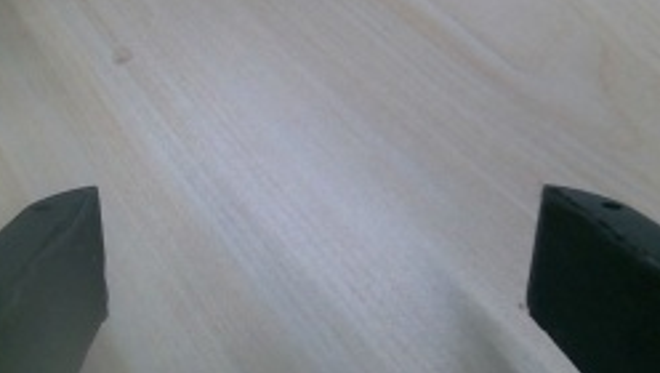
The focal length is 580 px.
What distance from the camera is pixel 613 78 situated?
6.26 inches

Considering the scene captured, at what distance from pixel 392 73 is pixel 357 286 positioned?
0.061 meters

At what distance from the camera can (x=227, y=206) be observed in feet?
0.463

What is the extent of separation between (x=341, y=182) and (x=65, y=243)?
81mm

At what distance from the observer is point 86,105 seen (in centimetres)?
15.6

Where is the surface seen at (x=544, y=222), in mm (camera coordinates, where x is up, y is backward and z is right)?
(-6, -93, 33)

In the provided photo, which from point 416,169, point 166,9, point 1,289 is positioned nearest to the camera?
point 1,289

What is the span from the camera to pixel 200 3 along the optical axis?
174 mm

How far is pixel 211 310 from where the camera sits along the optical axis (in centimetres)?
12.9

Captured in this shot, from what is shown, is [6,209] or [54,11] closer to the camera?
[6,209]

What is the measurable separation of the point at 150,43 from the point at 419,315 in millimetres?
107

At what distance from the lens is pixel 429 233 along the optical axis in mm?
138

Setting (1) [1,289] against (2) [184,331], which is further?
(2) [184,331]

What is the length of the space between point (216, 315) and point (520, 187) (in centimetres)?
7.8

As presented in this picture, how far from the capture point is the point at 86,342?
3.21 inches

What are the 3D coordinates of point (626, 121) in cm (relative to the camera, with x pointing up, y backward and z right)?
(1.6, -15.3, 7.4)

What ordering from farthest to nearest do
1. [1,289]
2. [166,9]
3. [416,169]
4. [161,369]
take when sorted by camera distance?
[166,9]
[416,169]
[161,369]
[1,289]

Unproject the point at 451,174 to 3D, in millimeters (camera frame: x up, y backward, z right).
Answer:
(3, -146, 29)

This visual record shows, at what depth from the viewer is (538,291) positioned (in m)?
0.095

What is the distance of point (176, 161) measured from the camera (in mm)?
147

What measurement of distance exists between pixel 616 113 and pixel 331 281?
3.34 inches

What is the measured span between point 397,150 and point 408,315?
4.2cm
